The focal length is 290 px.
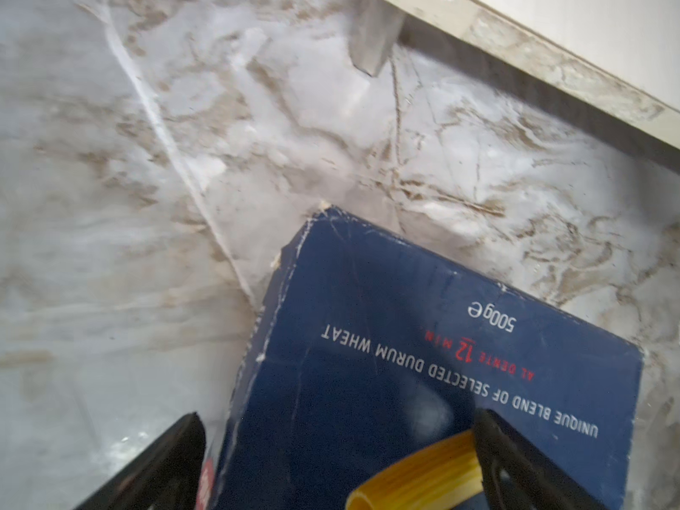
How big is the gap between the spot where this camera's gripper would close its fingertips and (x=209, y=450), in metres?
0.061

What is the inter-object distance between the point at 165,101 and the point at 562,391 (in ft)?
0.670

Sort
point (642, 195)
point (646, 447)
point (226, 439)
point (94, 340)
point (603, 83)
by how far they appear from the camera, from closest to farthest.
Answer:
point (226, 439)
point (94, 340)
point (603, 83)
point (646, 447)
point (642, 195)

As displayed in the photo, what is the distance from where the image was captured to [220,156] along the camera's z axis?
0.148m

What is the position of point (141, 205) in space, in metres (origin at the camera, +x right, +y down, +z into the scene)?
(-0.093, -0.021, 0.135)

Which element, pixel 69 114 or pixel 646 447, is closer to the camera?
pixel 69 114

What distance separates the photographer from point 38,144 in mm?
127

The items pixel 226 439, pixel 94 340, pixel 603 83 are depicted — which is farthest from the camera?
pixel 603 83

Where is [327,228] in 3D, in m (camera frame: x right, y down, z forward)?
(-0.004, -0.007, 0.083)

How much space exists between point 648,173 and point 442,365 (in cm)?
28.6

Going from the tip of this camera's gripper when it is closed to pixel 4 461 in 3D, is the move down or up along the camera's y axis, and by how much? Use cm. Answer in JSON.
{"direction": "down", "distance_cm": 2.1}

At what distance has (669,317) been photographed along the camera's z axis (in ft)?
0.728

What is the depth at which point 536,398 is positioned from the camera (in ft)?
0.303

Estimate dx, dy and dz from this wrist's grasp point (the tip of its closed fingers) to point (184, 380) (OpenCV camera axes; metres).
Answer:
(-0.071, 0.000, 0.035)

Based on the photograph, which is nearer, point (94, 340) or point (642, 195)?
point (94, 340)

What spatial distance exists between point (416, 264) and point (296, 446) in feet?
0.193

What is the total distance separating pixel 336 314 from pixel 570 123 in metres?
0.250

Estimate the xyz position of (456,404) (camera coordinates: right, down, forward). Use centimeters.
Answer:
(3.6, 4.3, 8.6)

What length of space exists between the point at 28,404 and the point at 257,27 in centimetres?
19.8

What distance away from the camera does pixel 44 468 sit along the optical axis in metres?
0.111

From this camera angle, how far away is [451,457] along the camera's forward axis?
3.21 inches

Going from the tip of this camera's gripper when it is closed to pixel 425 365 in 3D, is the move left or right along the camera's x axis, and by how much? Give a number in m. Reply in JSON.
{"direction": "right", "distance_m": 0.026}

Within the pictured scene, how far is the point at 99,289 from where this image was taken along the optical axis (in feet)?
0.411

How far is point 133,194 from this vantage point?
134mm

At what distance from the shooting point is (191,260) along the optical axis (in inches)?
5.39

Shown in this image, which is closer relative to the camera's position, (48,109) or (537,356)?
(537,356)

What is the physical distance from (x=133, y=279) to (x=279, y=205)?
7.4 cm
